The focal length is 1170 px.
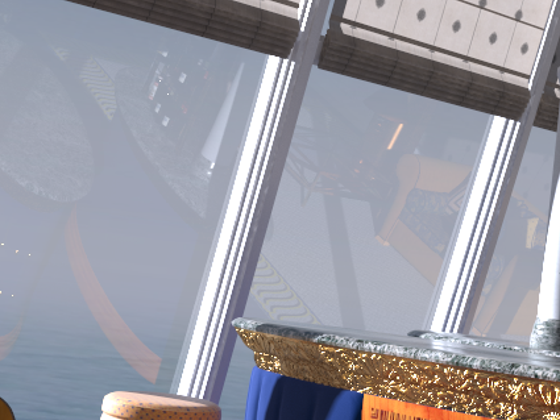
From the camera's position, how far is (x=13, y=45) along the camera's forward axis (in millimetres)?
25018

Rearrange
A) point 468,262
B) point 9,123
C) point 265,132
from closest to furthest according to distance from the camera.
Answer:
point 265,132 → point 468,262 → point 9,123

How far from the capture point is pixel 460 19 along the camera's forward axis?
554 cm

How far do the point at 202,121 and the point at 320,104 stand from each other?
2951 millimetres

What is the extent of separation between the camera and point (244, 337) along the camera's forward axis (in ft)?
13.3

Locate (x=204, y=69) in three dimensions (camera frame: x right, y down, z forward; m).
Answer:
(-1.70, -3.19, 26.46)

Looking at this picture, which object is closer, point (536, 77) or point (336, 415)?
point (336, 415)

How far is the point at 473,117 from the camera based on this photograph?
93.1 ft

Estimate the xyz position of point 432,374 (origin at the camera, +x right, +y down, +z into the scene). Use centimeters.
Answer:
(44, 47, 333)

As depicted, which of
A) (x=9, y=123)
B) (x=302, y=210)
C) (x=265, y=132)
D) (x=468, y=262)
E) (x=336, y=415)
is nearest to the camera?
(x=336, y=415)

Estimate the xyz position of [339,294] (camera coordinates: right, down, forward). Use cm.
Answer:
(139, 198, 2738)

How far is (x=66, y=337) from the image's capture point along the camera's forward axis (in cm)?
2537

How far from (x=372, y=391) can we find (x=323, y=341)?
217 mm

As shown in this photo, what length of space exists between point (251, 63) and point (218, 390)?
867 inches

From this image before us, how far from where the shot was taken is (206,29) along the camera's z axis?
4708 mm

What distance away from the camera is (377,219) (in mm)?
27575

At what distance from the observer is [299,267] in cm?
2704

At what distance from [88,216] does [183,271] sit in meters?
2.44

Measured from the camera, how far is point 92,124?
2552cm

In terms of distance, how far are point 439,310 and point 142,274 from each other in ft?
57.6

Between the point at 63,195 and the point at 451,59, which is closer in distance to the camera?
the point at 451,59

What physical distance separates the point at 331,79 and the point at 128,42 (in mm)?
4869

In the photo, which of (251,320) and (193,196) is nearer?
(251,320)
